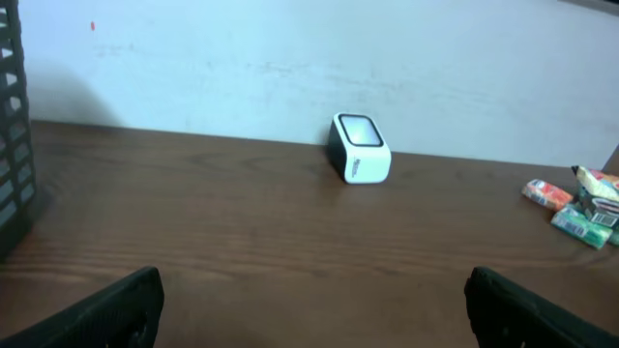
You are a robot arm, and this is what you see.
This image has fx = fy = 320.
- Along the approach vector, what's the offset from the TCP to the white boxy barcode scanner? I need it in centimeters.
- About 41.0 centimeters.
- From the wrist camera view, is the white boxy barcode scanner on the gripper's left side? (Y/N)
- N.
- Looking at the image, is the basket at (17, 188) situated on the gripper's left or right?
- Left.
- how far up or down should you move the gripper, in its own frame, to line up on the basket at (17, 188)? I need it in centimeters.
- Down by 6.5 centimeters.
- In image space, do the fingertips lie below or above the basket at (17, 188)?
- Below.
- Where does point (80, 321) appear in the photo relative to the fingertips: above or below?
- Below.
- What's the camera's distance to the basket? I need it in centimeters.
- About 28.8 centimeters.
